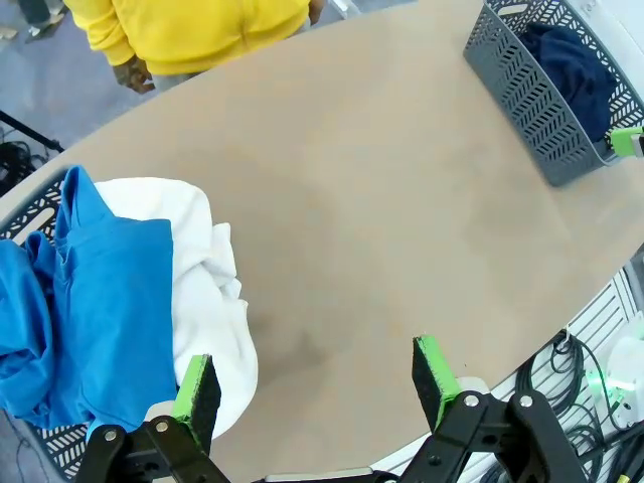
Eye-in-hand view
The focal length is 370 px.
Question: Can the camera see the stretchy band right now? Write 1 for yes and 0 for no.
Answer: 0

Question: Looking at this photo, what's the depth of the spot at pixel (x=303, y=187), in centimeters? Leave out the unit.
Answer: 46.7

Question: What is the depth value of the spot at pixel (x=218, y=290), in centimeters? Leave out the unit.
Answer: 36.9

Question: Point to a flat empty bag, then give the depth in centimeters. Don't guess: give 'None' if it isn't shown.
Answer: None

Question: I'm trying to figure out how much farther back the spot at pixel (x=446, y=144) is than the blue cloth at (x=96, y=302). Any idea, in centimeters? Leave out the unit. Don't guess: give 'None' if it isn't shown.
Answer: 24.4

